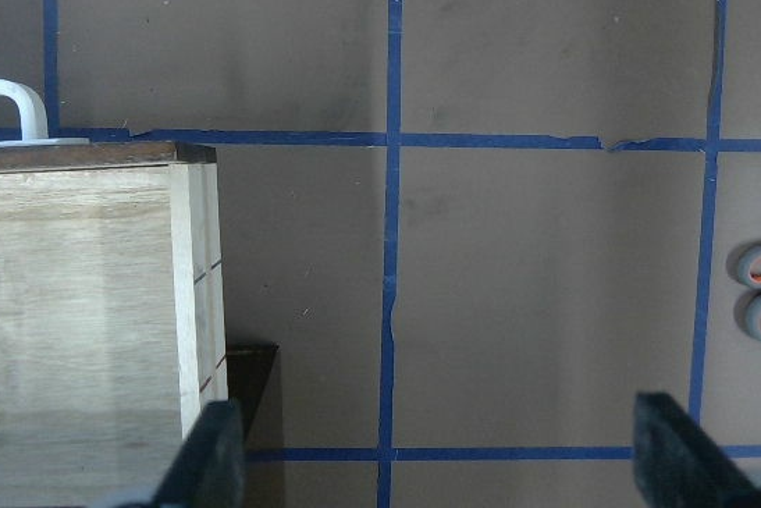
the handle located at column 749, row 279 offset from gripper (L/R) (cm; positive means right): 26
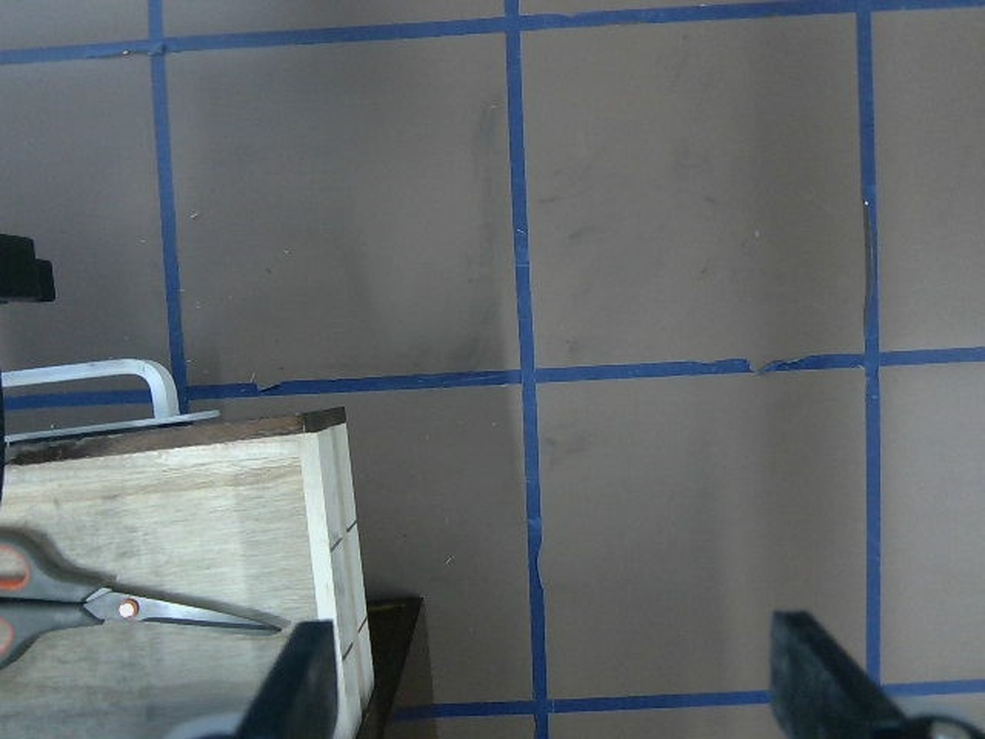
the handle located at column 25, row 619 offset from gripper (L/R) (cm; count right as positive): -26
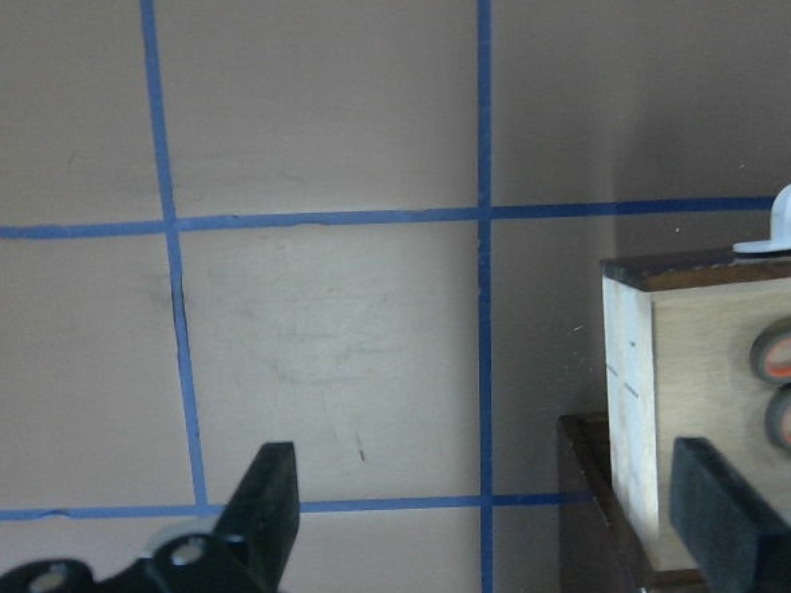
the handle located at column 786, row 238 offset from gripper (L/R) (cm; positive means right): 17
